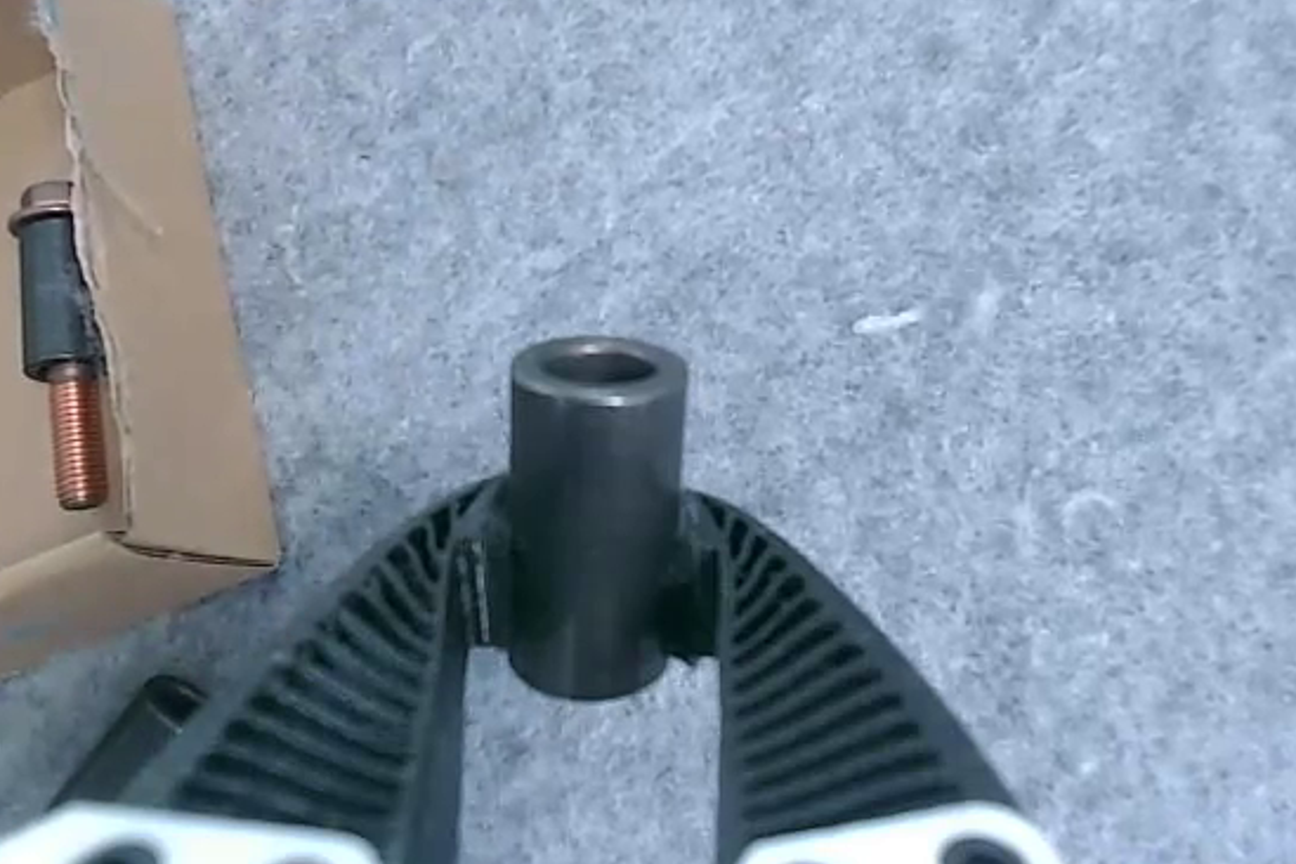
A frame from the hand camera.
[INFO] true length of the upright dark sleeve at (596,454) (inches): 1.6
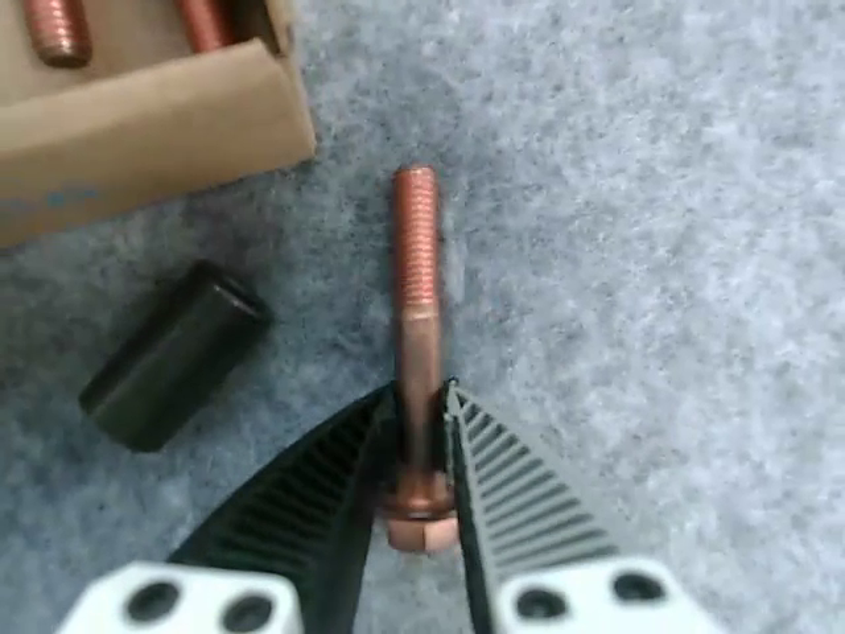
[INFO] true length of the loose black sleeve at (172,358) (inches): 1.4
